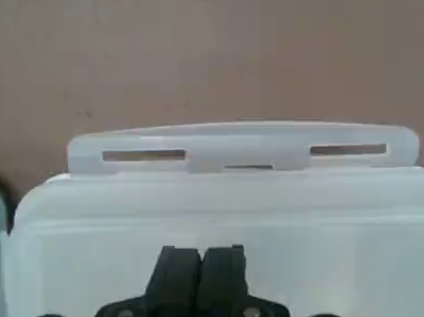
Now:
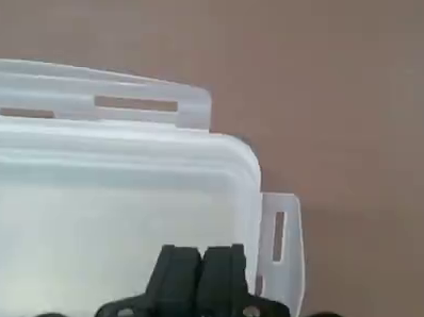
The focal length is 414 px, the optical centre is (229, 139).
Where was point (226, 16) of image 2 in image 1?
[360, 31]
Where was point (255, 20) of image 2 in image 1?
[388, 32]
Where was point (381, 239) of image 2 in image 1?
out of view
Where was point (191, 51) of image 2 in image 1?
[329, 69]
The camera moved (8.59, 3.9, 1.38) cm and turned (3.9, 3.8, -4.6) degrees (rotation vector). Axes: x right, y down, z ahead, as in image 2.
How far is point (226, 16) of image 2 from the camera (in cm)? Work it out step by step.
Match in image 1: (360, 31)
Lens distortion: small
Without the rotation = (360, 31) rotated by (-3.9, -3.8, 4.6) degrees = (336, 72)
Shift in x = 336 − 226 = 110 px
Pixels from centre = 336 − 229 = 107 px
Depth = (focal length × move right − pixels from centre × move ahead) / shift = (414 × 8.59 − 107 × 1.38) / 110 = (3556.26 − 147.66) / 110 = 3408.6 / 110 = 31.0 cm
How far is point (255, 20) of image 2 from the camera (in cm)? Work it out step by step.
Match in image 1: (388, 32)
Lens distortion: small
Without the rotation = (388, 32) rotated by (-3.9, -3.8, 4.6) degrees = (362, 75)
Shift in x = 362 − 255 = 107 px
Pixels from centre = 362 − 229 = 133 px
Depth = (focal length × move right − pixels from centre × move ahead) / shift = (414 × 8.59 − 133 × 1.38) / 107 = (3556.26 − 183.54) / 107 = 3372.72 / 107 = 31.5 cm
